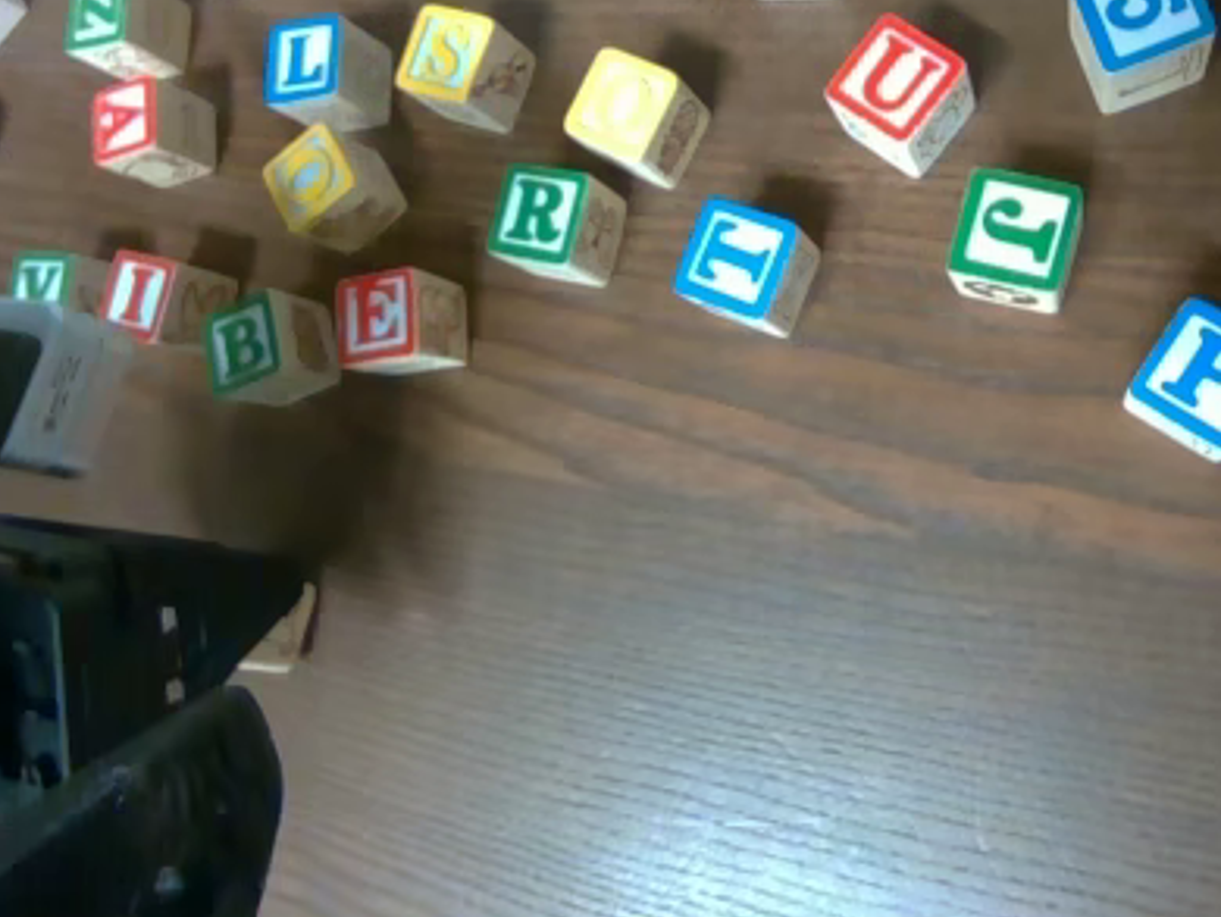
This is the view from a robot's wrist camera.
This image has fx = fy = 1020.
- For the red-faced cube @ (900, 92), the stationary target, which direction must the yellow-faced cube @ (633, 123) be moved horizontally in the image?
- right
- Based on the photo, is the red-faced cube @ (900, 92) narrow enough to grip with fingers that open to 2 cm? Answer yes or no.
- no
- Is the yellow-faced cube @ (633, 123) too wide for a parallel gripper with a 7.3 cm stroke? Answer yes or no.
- no
